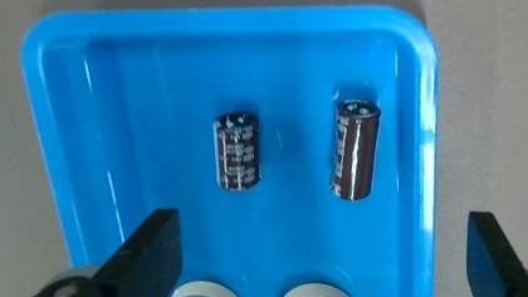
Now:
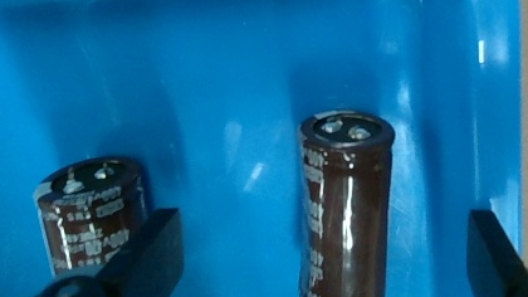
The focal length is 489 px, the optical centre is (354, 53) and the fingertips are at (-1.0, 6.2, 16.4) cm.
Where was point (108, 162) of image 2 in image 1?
[244, 115]
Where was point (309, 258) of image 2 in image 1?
[336, 167]
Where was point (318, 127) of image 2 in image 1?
[345, 107]
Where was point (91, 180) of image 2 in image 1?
[236, 122]
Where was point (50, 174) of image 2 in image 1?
[218, 117]
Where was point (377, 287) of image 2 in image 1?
[368, 183]
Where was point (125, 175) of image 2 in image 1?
[252, 121]
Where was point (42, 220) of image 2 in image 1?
[216, 138]
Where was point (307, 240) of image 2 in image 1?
[336, 159]
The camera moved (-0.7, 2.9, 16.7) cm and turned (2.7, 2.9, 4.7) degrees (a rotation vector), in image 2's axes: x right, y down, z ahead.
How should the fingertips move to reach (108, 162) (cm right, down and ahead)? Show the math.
In image 1: (244, 115)
Lens distortion: small
Corrected for the turn = (244, 115) rotated by (-2.7, -2.9, -4.7) degrees = (223, 150)
Shift in x = 223 - 108 = 115 px
Pixels from centre = 223 - 354 = -131 px
Depth = (focal length * move right - pixels from centre * move ahead) / shift = (489 * (-0.7) - (-131) * 16.7) / 115 = (-342.3 - (-2187.7)) / 115 = 1845.4 / 115 = 16.0 cm
Right of the camera = (x - centre x) * depth / focal length = (108 - 354) * 16.0 / 489 = -8.0 cm
Down from the camera = (y - centre y) * depth / focal length = (162 - 53) * 16.0 / 489 = 3.6 cm
From the fingertips = (right, down, depth) - fingertips = (-8.0, 3.6, 16.0) - (-1.0, 6.2, 16.4) = (-7.0, -2.6, -0.4) cm
Between the fingers? no
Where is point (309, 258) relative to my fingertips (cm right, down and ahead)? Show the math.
In image 1: (336, 167)
Lens distortion: small
Corrected for the turn = (336, 167) rotated by (-2.7, -2.9, -4.7) degrees = (321, 194)
Shift in y = 194 - 258 = -64 px
Pixels from centre = 194 - 53 = 141 px
Depth = (focal length * move down - pixels from centre * move ahead) / shift = (489 * 2.9 - 141 * 16.7) / (-64) = (1418.1 - 2354.7) / (-64) = -936.6 / (-64) = 14.6 cm
Right of the camera = (x - centre x) * depth / focal length = (309 - 354) * 14.6 / 489 = -1.3 cm
Down from the camera = (y - centre y) * depth / focal length = (258 - 53) * 14.6 / 489 = 6.1 cm
From the fingertips = (right, down, depth) - fingertips = (-1.3, 6.1, 14.6) - (-1.0, 6.2, 16.4) = (-0.3, -0.1, -1.8) cm
Between the fingers? yes
